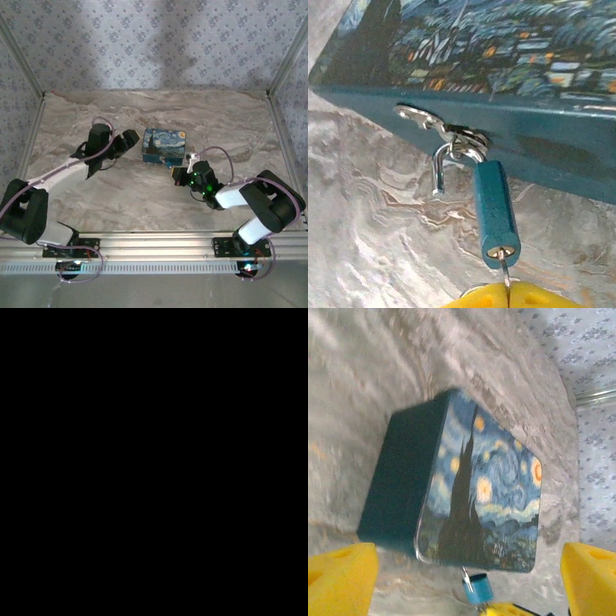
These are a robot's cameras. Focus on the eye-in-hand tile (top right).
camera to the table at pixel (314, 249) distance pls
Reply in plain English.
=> Depth: 0.254 m.
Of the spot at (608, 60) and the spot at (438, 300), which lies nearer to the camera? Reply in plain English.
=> The spot at (608, 60) is closest.
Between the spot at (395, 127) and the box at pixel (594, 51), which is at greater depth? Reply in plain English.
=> Probably the spot at (395, 127).
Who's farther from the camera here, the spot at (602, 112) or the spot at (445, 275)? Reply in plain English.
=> The spot at (445, 275) is the farther one.
